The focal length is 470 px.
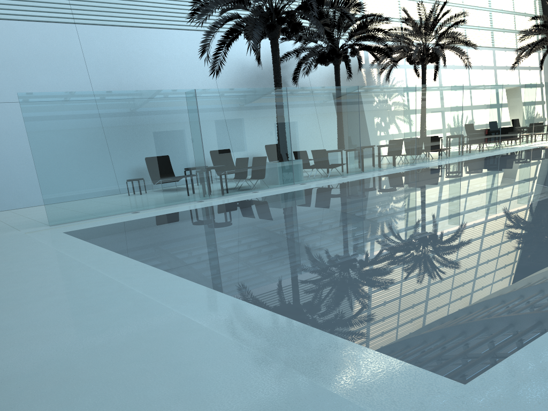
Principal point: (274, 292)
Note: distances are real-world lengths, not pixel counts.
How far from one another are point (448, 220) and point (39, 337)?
551 cm

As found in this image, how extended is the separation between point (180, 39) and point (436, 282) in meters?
17.6

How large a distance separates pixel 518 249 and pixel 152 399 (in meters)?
4.14

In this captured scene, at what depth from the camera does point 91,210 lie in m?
10.4

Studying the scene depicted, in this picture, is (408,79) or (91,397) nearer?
(91,397)

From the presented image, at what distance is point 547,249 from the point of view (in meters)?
4.78

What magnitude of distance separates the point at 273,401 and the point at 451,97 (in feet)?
59.1

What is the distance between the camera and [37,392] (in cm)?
276

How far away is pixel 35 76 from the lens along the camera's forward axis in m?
15.1

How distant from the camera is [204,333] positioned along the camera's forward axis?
339 cm

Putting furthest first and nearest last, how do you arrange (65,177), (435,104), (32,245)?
(435,104), (65,177), (32,245)

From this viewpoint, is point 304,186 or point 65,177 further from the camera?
point 304,186

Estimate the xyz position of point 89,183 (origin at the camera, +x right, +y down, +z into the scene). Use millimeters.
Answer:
(-4070, -2400, 10270)

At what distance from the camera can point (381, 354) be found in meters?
2.90

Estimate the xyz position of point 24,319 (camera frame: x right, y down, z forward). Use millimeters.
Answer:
(-2181, 240, 4076)

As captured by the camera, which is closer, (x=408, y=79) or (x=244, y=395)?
(x=244, y=395)

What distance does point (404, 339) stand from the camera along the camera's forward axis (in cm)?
308

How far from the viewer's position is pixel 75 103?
9797 mm

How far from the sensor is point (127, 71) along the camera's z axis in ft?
55.2

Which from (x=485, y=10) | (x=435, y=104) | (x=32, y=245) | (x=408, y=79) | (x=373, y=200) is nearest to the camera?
(x=32, y=245)

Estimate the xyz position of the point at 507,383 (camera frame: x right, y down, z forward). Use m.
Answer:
(1.21, 0.48, 2.42)

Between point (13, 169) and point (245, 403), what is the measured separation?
1537 centimetres

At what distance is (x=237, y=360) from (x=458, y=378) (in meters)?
1.28
